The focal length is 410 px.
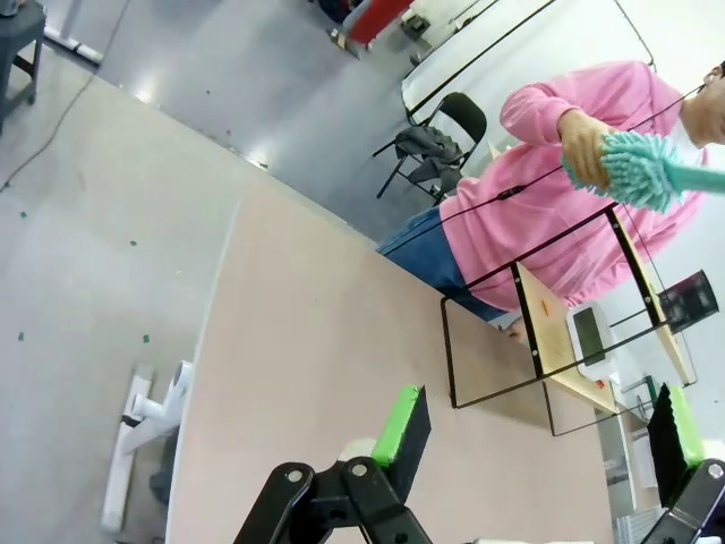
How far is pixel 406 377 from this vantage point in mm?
609

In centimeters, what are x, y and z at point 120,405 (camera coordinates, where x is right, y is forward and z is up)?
(-63.8, 88.3, -28.7)

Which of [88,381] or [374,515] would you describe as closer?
[374,515]

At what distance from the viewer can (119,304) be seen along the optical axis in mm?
999

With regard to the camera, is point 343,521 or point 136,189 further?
point 136,189

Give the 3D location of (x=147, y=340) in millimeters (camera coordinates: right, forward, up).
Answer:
(-623, 1023, -133)

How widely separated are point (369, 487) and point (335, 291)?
0.495m

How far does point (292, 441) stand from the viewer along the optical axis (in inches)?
15.76

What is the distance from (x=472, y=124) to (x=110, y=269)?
187.2cm

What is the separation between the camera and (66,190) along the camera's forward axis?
99.1 cm

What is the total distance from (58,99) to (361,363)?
1.453m

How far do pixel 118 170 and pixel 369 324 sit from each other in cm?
112.9

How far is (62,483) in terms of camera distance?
68.3cm

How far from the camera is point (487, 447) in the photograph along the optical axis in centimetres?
66.7

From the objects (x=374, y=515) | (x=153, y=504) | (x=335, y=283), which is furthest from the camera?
(x=153, y=504)

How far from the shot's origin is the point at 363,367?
54.9 cm

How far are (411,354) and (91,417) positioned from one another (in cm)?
79.9

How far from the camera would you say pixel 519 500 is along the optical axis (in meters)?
0.652

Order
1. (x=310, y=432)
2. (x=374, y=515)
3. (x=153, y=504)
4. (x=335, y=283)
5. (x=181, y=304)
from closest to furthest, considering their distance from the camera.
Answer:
(x=374, y=515) < (x=310, y=432) < (x=335, y=283) < (x=153, y=504) < (x=181, y=304)

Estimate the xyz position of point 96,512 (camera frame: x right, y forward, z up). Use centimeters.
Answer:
(-64.7, 71.3, -52.0)

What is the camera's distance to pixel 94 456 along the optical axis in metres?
0.776

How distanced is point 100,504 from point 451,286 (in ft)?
3.296

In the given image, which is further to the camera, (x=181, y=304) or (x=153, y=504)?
(x=181, y=304)
